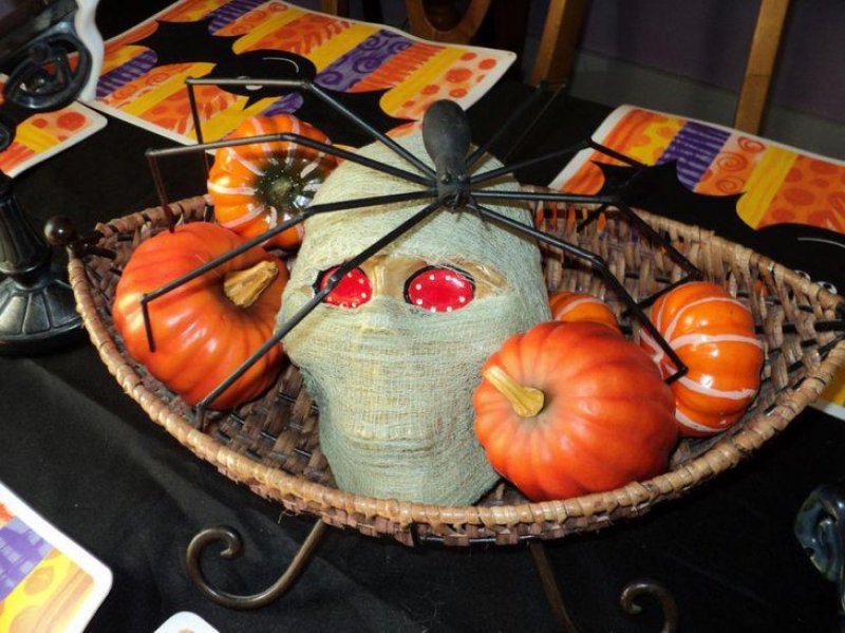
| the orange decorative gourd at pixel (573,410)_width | 10.5 centimeters. |
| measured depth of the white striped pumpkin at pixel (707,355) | 67.0 centimeters. |
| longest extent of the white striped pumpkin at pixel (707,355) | 8.5 centimeters. |
